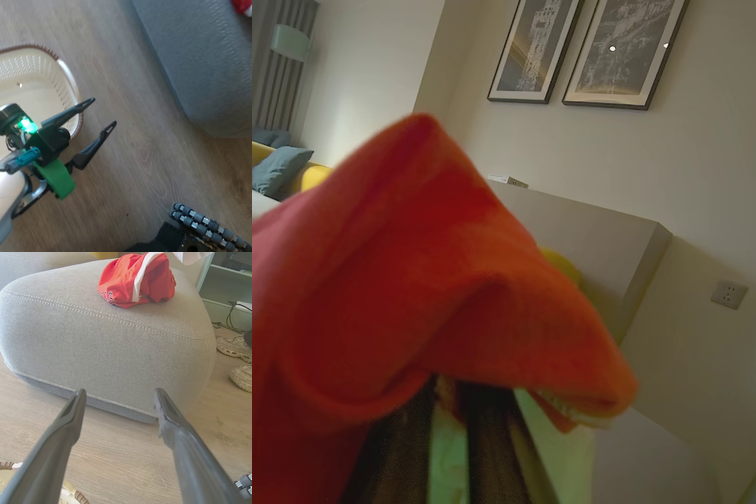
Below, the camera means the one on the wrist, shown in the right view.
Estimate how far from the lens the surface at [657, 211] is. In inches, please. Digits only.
53.0
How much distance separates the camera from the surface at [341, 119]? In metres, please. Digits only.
2.249
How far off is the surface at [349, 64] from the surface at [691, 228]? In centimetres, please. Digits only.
234.4
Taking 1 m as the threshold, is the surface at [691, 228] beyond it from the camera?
yes
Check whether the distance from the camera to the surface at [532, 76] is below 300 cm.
yes
